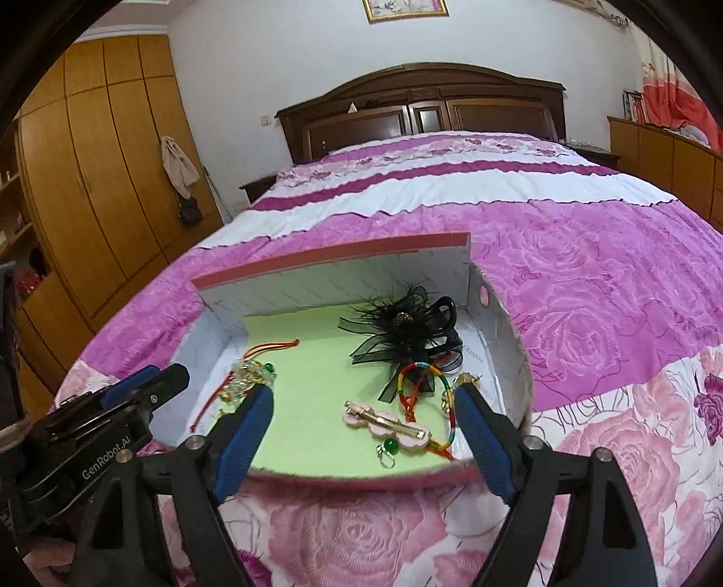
[request] Which is further off, pixel [490, 354] or pixel [585, 231]?
[reply] pixel [585, 231]
[request] How far is pixel [199, 141] from me, looking through this camera?
[reply] 1.744 meters
[request] How much extra depth does pixel [243, 106] have over pixel [388, 465]?
[reply] 1.392 meters
[request] What is the depth value of pixel [545, 168]?
[reply] 0.663 meters
[request] Quick check: how far is pixel [545, 168] from pixel [388, 465]?
[reply] 0.958 meters
